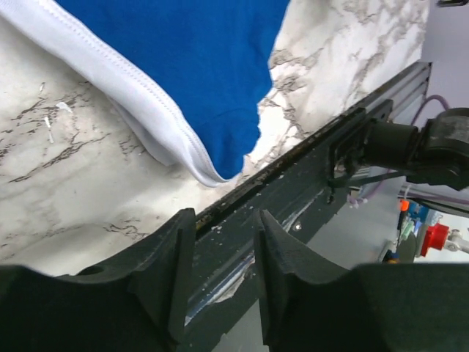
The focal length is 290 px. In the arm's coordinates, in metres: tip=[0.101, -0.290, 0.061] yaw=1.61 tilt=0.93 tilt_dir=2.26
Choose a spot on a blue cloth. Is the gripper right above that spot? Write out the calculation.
Blue cloth: at (204, 49)
Going straight down, the gripper lands at: (163, 188)
Gap right in the image ≈ 0.030 m
Gap up in the image ≈ 0.083 m
Image right, in the arm's axes = (cos(yaw), sin(yaw)) = (cos(1.61), sin(1.61)) = (-0.039, 0.999)
Image up, in the arm's axes = (-sin(yaw), cos(yaw)) = (-0.999, -0.039)
Move = gap right × image right + gap up × image up = 0.030 × (-0.039, 0.999) + 0.083 × (-0.999, -0.039) = (-0.084, 0.027) m
Target = tip + move = (0.101, -0.290) + (-0.084, 0.027) = (0.017, -0.263) m
Distance to move = √((-0.084)² + 0.027²) = 0.088 m
Lined up (within 0.02 m)? 0.088 ≥ 0.02, so no
